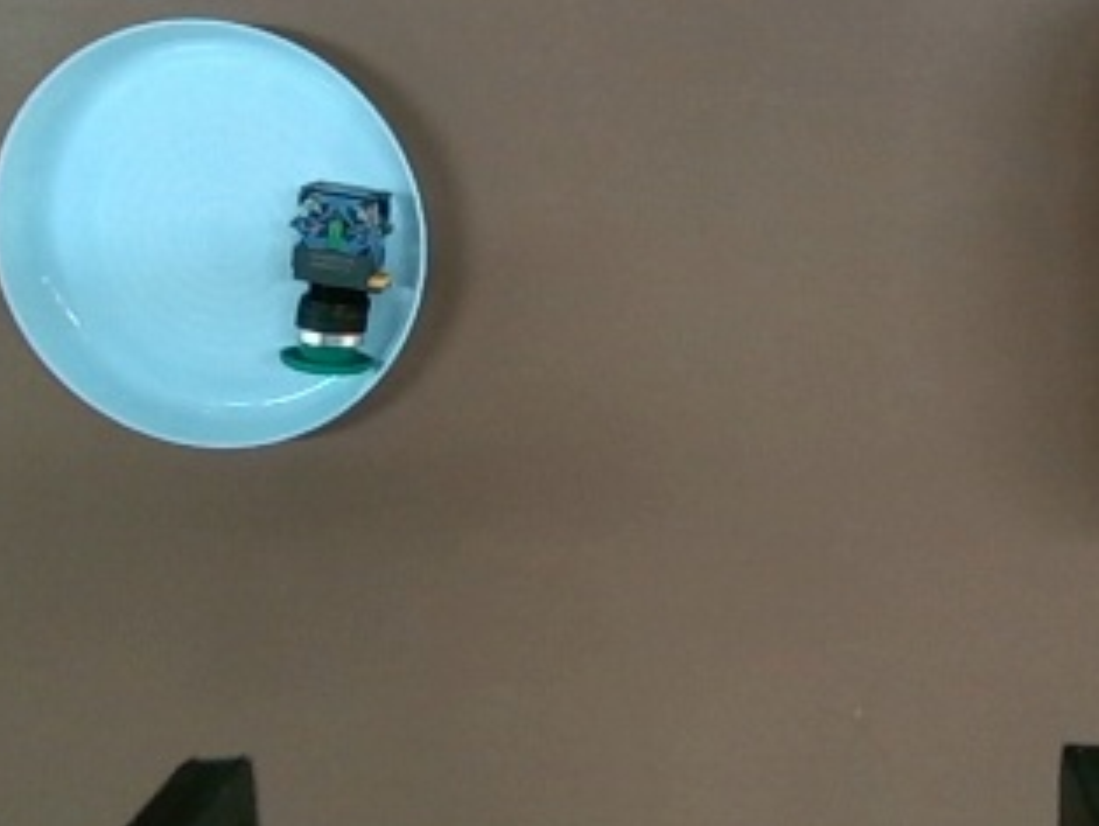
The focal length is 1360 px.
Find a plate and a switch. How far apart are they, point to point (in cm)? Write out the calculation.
Plate: at (152, 288), depth ≈ 59.1 cm
Switch: at (341, 267), depth ≈ 56.2 cm
Gap in the image plane ≈ 9.3 cm
Depth gap = 59.1 − 56.2 = 2.9 cm
Distance = √(gap in the image plane² + depth gap²) = √(9.3² + 2.9²) = 9.7 cm
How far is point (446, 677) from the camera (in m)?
0.631
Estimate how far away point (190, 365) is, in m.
0.598
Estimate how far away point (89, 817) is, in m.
0.645
